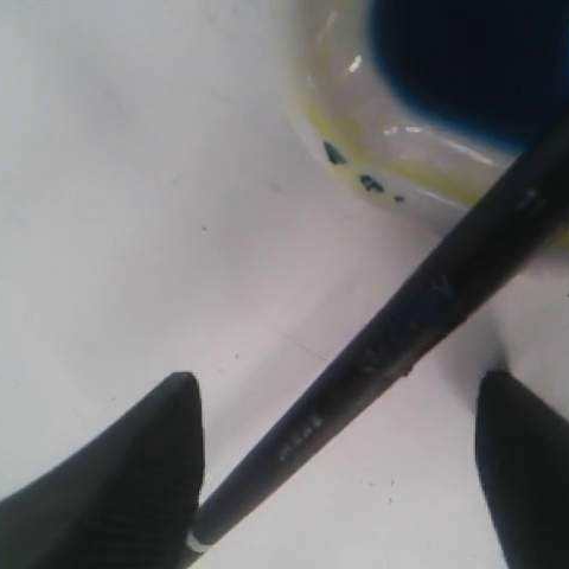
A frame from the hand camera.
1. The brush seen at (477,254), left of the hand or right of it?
I'm going with right.
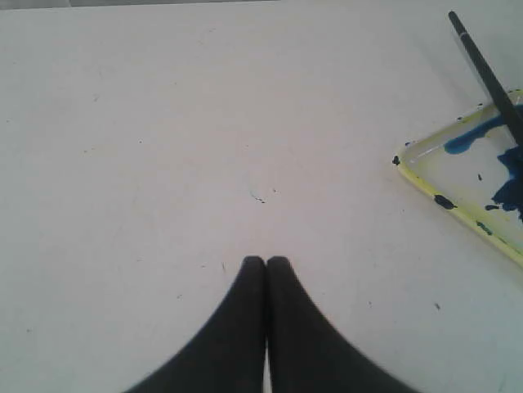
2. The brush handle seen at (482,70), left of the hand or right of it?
I'm going with right.
